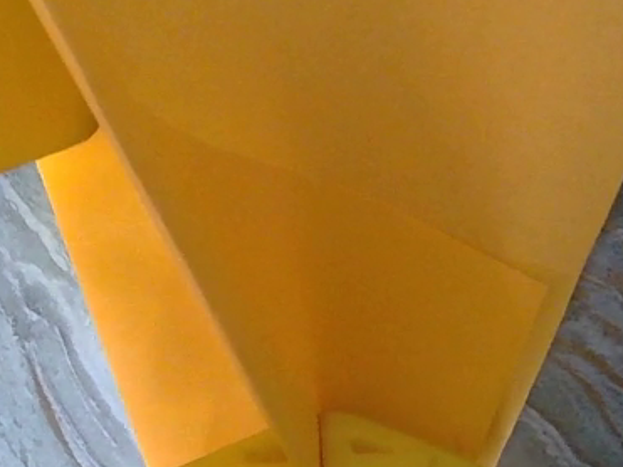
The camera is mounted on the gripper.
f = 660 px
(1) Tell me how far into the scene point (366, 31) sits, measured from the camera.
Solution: 8.4 centimetres
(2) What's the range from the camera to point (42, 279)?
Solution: 12.3 centimetres
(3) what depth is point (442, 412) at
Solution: 8.8 centimetres
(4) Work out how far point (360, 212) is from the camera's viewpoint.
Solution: 9.0 centimetres
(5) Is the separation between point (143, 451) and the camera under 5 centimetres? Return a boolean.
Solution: False
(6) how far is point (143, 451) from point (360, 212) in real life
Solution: 5.9 centimetres
